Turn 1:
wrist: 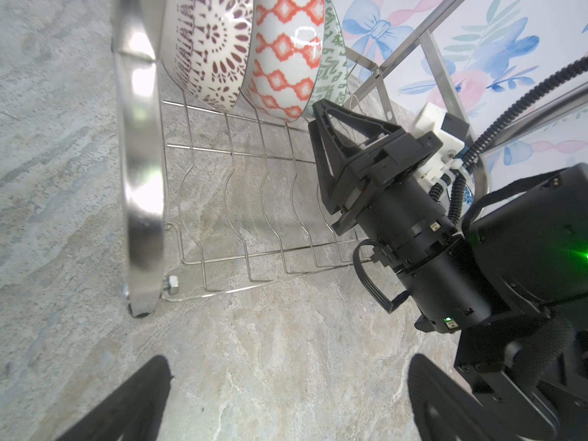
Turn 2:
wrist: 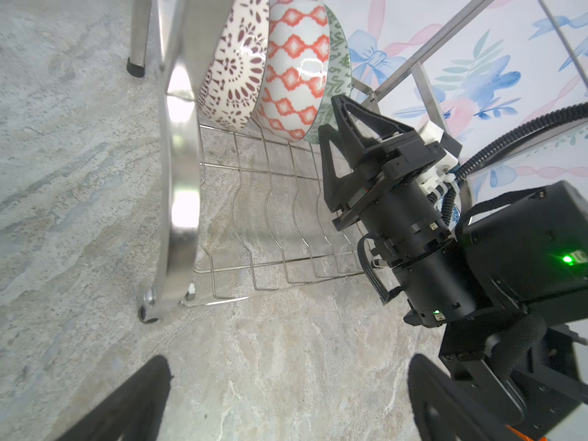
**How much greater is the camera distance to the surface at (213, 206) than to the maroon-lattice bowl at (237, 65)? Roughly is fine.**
0.09 m

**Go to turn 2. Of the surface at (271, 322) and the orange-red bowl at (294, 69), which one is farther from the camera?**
the surface at (271, 322)

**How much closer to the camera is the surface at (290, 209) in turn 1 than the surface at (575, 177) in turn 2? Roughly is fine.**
0.31 m

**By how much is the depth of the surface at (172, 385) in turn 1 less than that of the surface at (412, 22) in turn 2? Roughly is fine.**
0.24 m

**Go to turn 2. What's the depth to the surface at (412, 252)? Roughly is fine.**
0.18 m

